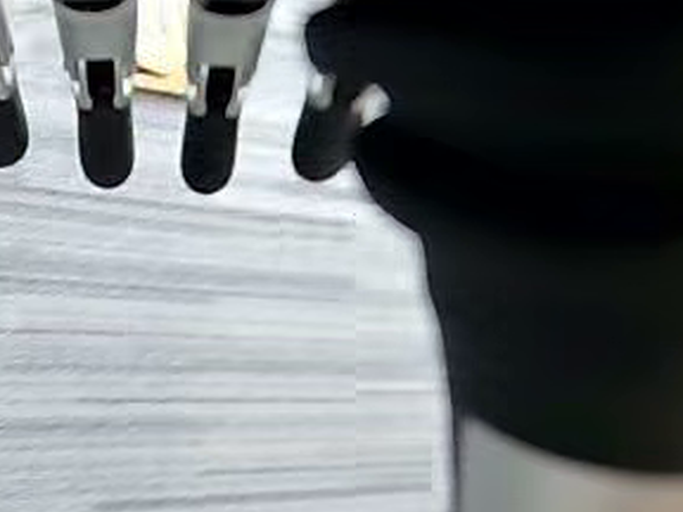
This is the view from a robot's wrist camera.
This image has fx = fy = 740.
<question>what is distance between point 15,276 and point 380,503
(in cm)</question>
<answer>About 43.3 centimeters.</answer>
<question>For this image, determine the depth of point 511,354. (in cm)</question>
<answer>About 6.6 centimeters.</answer>
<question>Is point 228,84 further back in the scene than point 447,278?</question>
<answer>Yes.</answer>
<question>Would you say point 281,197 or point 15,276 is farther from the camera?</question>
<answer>Point 281,197.</answer>
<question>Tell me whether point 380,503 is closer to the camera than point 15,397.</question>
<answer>No.</answer>
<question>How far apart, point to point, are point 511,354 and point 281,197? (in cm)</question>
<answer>About 71.0 centimeters.</answer>
